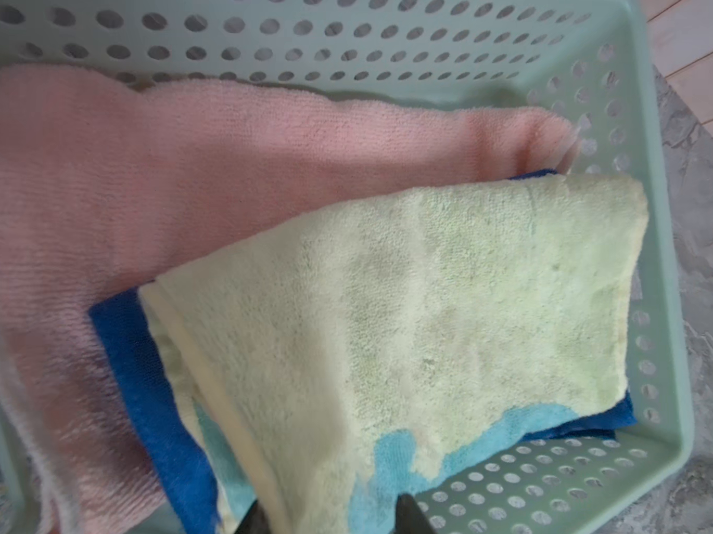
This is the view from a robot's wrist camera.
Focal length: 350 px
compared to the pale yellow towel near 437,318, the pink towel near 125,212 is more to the left in this shot.
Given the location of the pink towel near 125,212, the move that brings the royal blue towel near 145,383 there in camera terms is 1.5 centimetres left, 6.5 centimetres up and 1.1 centimetres forward.
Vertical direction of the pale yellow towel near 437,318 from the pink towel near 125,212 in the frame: down
